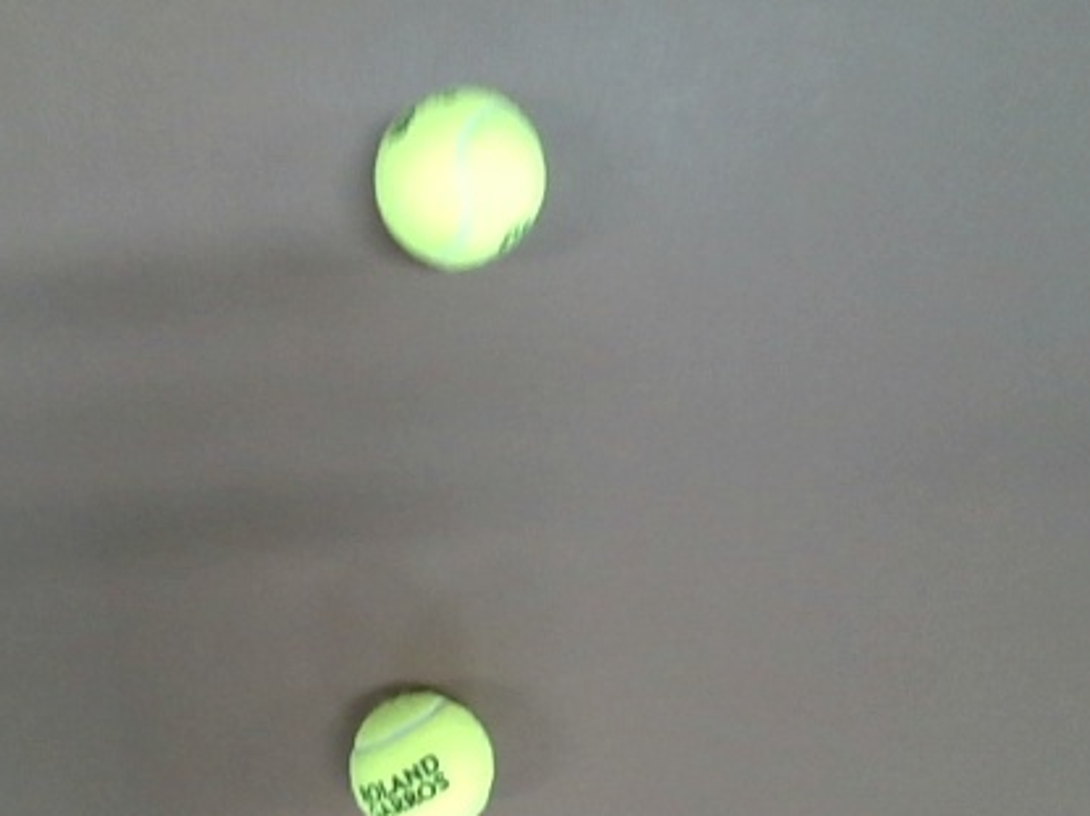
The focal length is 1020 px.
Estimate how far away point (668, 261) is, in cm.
44.2
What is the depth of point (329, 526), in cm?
47.7
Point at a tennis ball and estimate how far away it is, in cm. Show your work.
Location: (458, 169)
Edge pixels: (422, 100), (499, 255)
Size in the image = sqrt((499 - 422)**2 + (255 - 100)**2) = 173 px
Real size ~ 6.5 cm
Distance = focal length * real size / size in the image = 1020 * 6.5 / 173 = 38.3 cm
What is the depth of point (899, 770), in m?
0.517
